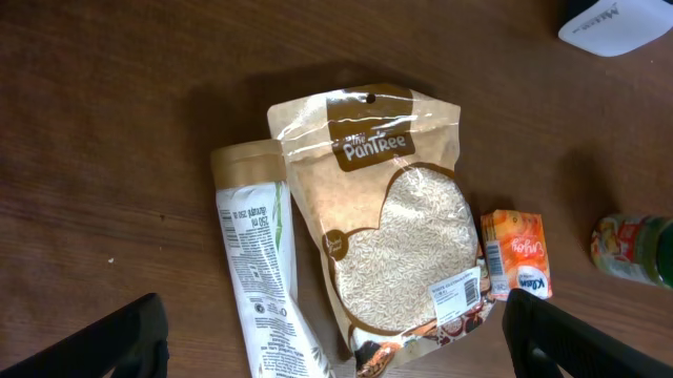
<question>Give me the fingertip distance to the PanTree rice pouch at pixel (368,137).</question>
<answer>about 19.5 cm</answer>
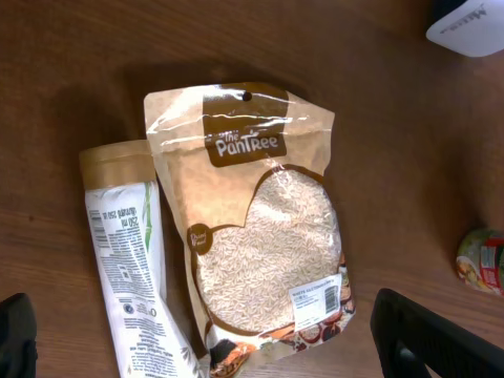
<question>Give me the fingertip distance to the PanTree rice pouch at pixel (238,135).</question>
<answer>about 19.6 cm</answer>
